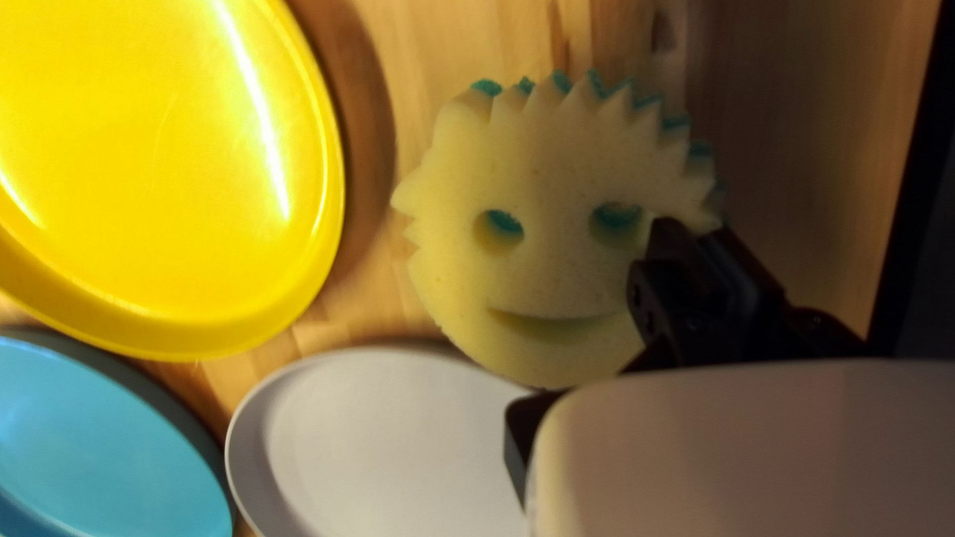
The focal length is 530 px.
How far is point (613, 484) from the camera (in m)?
0.065
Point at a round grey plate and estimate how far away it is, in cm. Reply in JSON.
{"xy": [366, 437], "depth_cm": 33.1}
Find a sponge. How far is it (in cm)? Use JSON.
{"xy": [558, 163], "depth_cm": 14.3}
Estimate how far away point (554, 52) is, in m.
0.209
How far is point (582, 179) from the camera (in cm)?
14.4
